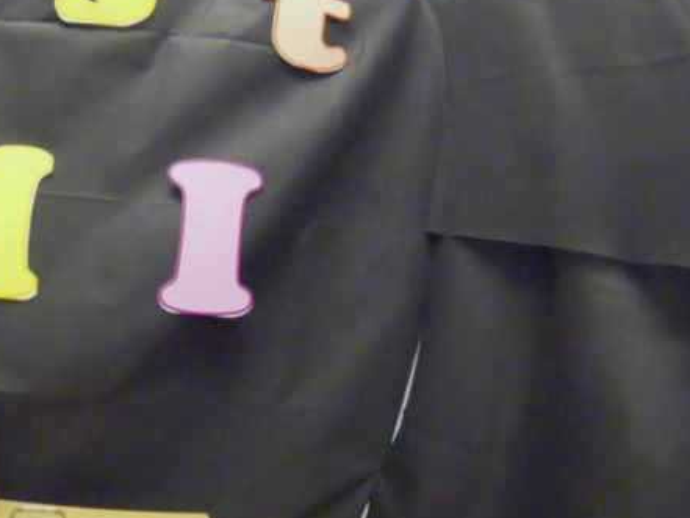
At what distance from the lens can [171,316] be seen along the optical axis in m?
0.802

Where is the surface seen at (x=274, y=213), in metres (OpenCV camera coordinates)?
(-0.119, -0.090, 0.866)

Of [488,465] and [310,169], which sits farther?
[310,169]

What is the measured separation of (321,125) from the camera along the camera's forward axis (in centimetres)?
89.5

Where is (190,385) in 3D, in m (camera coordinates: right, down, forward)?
(-0.268, 0.252, 0.817)

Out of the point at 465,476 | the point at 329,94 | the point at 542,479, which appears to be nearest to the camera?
the point at 542,479

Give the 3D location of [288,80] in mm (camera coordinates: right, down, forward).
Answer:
(-77, -383, 894)

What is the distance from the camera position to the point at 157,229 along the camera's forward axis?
0.798m

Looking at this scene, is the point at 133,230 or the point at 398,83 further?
the point at 398,83

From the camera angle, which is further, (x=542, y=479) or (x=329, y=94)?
(x=329, y=94)

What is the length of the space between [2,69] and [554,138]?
950mm

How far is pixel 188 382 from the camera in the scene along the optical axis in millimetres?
816

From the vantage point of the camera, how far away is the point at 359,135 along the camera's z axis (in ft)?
3.106

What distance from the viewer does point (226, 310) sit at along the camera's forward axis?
2.769 ft

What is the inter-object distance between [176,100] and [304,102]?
0.232 metres

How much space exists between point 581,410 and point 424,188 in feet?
1.785

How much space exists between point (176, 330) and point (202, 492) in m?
0.370

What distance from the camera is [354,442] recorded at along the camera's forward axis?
3.141 ft

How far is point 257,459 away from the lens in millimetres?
876

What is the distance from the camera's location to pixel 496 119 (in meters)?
0.900

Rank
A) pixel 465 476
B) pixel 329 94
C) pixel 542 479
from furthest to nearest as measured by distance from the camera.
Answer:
pixel 329 94, pixel 465 476, pixel 542 479

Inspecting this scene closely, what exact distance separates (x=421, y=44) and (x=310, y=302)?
2.254 feet

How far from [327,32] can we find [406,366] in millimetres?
769
